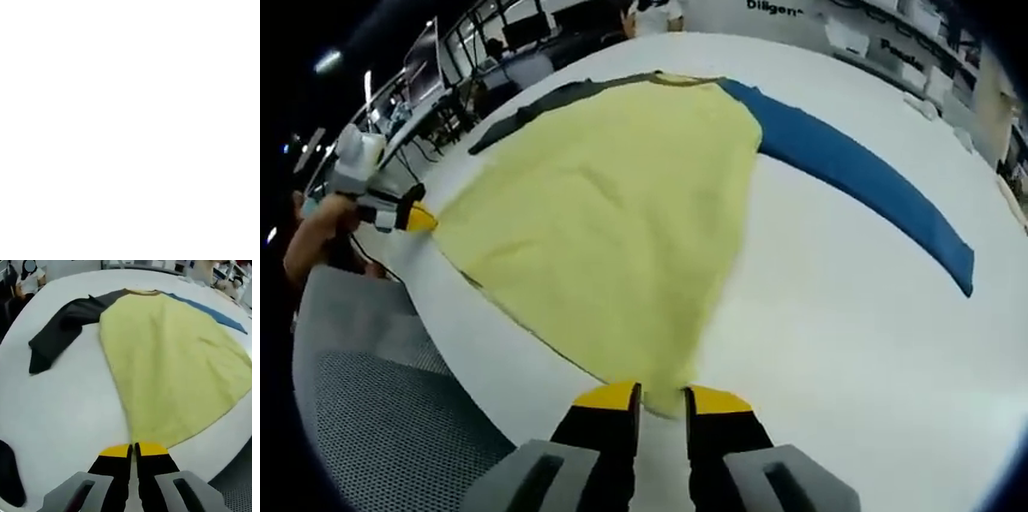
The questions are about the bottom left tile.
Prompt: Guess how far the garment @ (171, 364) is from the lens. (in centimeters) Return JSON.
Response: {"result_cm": 17.6}

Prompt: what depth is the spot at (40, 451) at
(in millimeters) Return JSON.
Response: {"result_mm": 108}

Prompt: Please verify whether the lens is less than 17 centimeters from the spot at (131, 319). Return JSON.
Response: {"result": false}

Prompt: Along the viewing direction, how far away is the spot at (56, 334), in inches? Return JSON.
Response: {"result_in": 7.6}

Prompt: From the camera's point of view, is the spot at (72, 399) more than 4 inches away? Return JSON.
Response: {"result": true}

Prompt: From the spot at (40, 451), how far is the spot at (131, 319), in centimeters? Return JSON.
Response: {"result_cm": 27.0}

